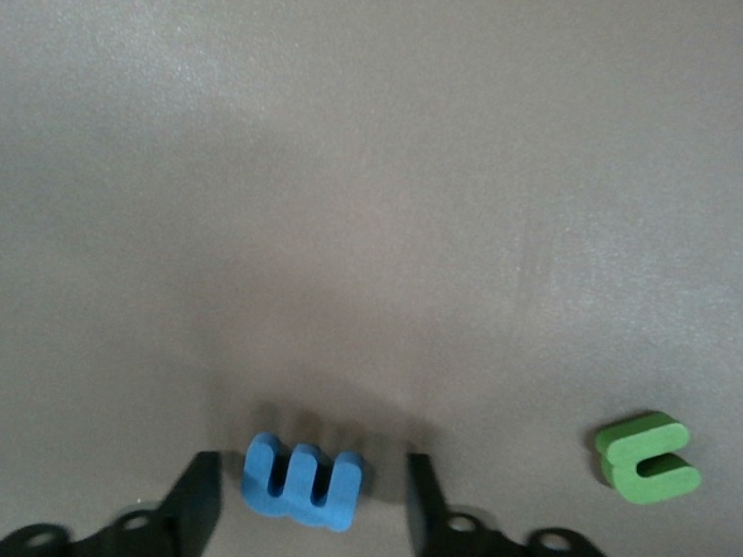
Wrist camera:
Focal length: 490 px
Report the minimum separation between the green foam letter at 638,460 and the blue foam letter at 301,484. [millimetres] 71
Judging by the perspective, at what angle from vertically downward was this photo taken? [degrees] 6
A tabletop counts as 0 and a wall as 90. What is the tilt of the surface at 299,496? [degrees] 6
